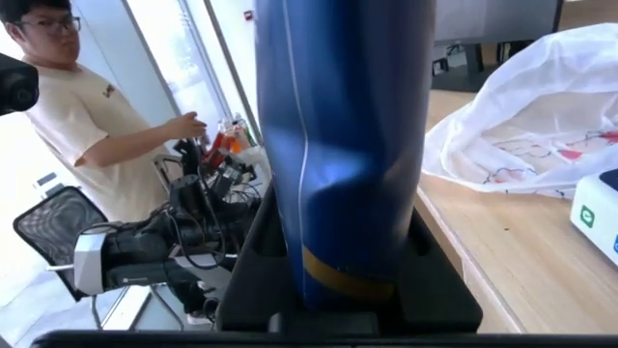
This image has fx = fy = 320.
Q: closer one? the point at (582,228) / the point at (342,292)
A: point at (342,292)
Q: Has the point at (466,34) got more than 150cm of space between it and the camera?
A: No.
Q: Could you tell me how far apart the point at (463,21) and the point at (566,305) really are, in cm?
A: 87
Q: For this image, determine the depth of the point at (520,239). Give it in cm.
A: 34
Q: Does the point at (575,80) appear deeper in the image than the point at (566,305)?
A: Yes.
